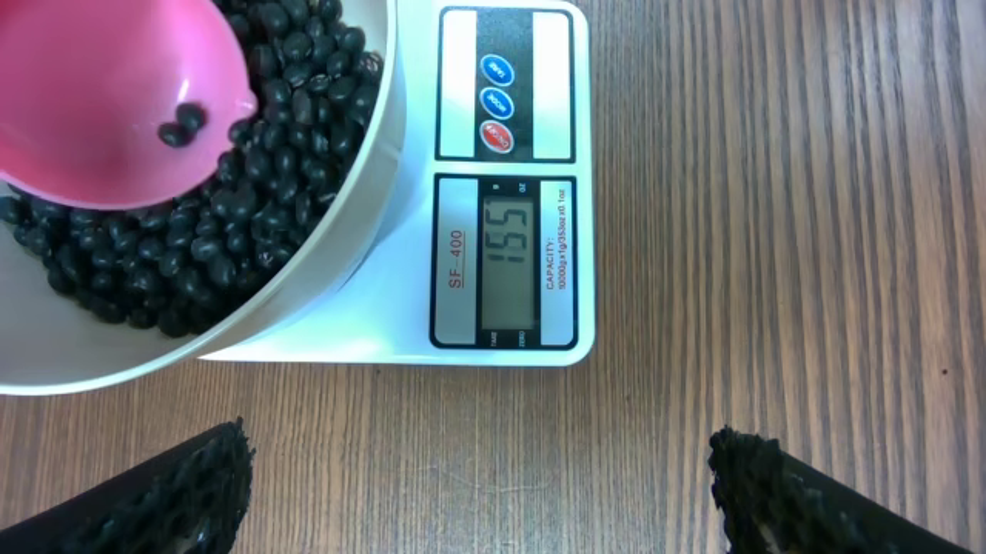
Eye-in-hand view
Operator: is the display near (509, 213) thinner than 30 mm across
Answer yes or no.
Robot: Yes.
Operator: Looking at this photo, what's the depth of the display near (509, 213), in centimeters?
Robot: Roughly 19.5 cm.
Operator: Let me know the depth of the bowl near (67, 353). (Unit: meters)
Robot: Looks like 0.139 m.
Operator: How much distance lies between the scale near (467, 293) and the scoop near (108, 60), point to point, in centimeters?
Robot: They're about 13.7 cm apart.
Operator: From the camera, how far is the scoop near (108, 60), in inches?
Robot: Looks like 6.1 in.
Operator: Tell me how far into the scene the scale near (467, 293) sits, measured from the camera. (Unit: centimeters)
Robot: About 19.0 cm from the camera.
